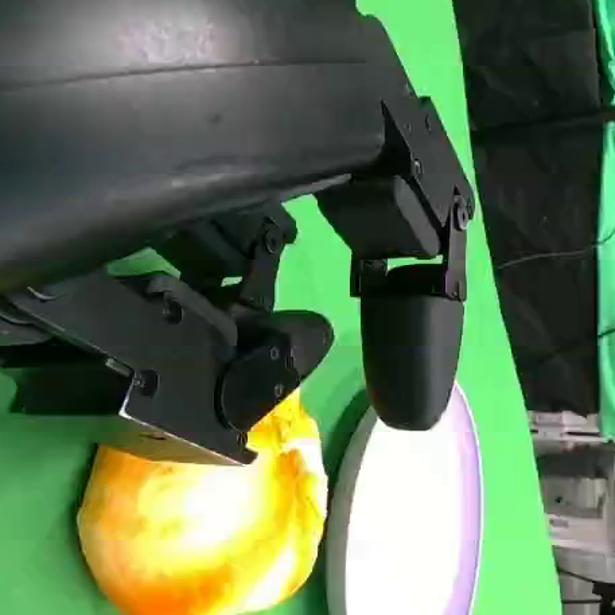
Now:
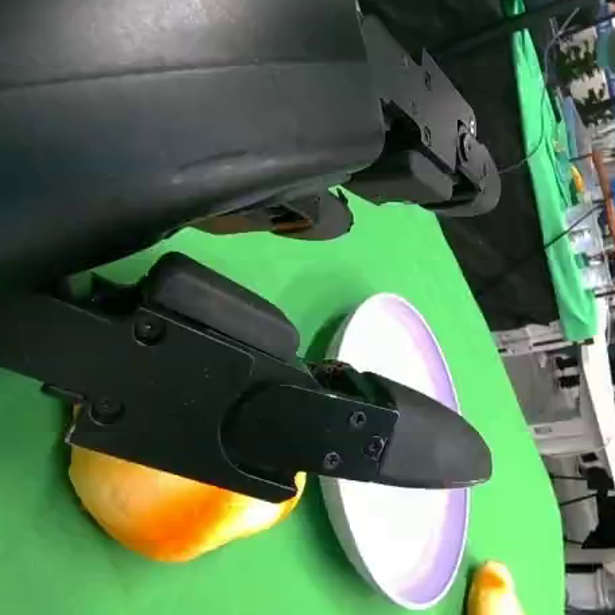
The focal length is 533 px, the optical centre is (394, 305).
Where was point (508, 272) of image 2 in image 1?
[554, 354]
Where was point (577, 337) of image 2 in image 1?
[614, 435]
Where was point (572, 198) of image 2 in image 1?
out of view
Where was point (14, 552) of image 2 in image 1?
[0, 589]
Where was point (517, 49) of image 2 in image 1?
[608, 138]
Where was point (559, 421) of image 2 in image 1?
[577, 518]
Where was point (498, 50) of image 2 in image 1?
[588, 135]
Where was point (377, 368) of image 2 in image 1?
[408, 440]
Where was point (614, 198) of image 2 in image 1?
out of view
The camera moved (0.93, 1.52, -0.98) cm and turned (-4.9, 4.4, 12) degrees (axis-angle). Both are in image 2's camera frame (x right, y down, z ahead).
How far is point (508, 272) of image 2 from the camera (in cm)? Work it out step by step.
Same point in image 1: (554, 354)
Lens distortion: small
With the camera's turn undone = (554, 354) rotated by (4.9, -4.4, -12) degrees = (512, 279)
Parallax in y = 279 - 272 = 7 px, too small to triangulate
Depth by eye: about 111.3 cm
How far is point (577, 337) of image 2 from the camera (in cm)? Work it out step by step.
Same point in image 1: (614, 435)
Lens distortion: small
With the camera's turn undone = (614, 435) rotated by (4.9, -4.4, -12) degrees = (582, 343)
Parallax in y = 343 - 337 = 6 px, too small to triangulate
Depth by eye: about 116.1 cm
